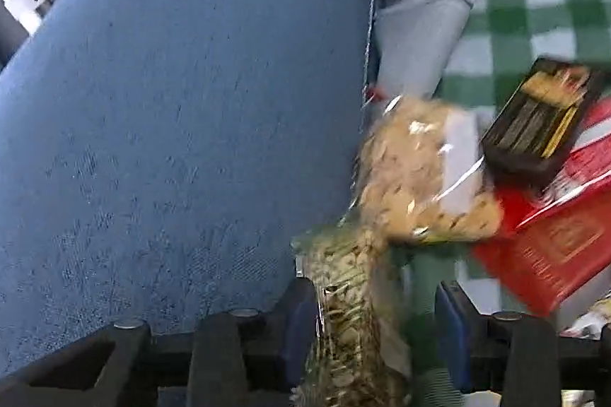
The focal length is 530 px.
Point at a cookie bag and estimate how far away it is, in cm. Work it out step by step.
Location: (424, 188)
Edge pixels: (360, 169), (484, 169)
Span in pixels = 484 - 360 = 124 px
Real span: about 6.0 cm
Distance from the camera = focal length * real span / span in pixels = 530 * 6.0 / 124 = 25.6 cm
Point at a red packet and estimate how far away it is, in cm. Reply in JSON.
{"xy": [542, 265], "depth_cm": 24.6}
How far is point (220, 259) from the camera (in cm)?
16.2
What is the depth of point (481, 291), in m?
0.253
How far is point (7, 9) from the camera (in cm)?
49.3
